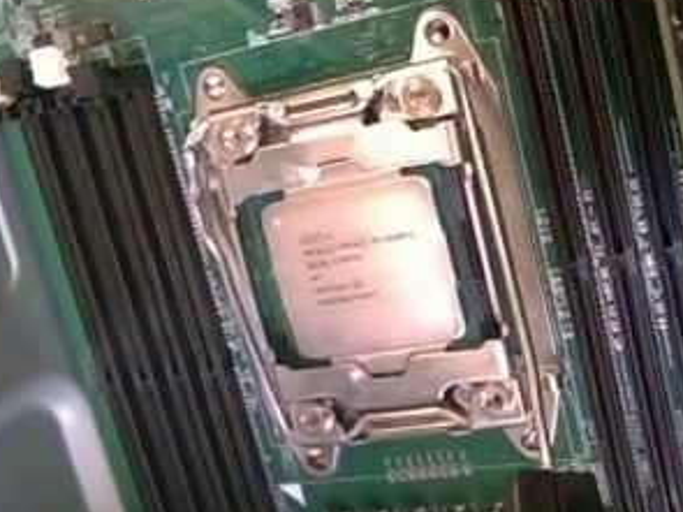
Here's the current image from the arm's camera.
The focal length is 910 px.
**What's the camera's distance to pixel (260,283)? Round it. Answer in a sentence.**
Pixel (260,283) sits 22cm from the camera.

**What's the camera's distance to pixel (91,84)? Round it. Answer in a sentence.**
Pixel (91,84) sits 21cm from the camera.

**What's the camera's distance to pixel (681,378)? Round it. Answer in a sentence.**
Pixel (681,378) sits 19cm from the camera.

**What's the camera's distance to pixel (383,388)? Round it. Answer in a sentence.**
Pixel (383,388) sits 21cm from the camera.

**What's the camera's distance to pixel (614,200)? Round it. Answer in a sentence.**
Pixel (614,200) sits 18cm from the camera.

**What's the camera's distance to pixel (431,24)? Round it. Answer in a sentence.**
Pixel (431,24) sits 19cm from the camera.

